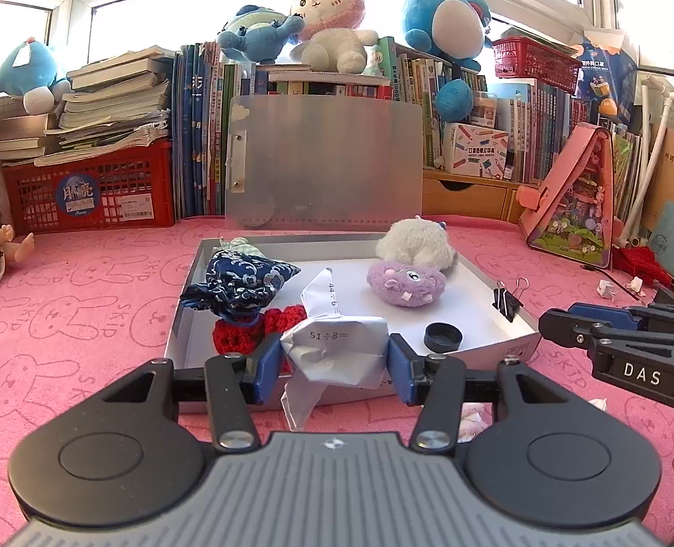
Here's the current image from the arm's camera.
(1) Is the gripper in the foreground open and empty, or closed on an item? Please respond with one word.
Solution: Closed
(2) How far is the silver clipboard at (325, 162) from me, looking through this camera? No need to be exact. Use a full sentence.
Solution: The estimated depth of the silver clipboard at (325, 162) from the camera is 50 centimetres.
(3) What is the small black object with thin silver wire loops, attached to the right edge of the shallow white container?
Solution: It is a binder clip.
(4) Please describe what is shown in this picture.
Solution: A robotic gripper is positioned over a pink-covered table with a shallow white container of small soft items, while books and plush toys are arranged behind it.
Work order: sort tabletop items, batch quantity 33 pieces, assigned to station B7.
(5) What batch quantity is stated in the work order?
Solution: 33 pieces
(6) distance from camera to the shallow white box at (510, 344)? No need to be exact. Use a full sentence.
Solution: The scene depth at the shallow white box at (510, 344) is 23 centimetres.
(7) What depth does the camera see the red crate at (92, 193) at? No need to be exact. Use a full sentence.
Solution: By my estimate, the red crate at (92, 193) is 44 centimetres from the camera.
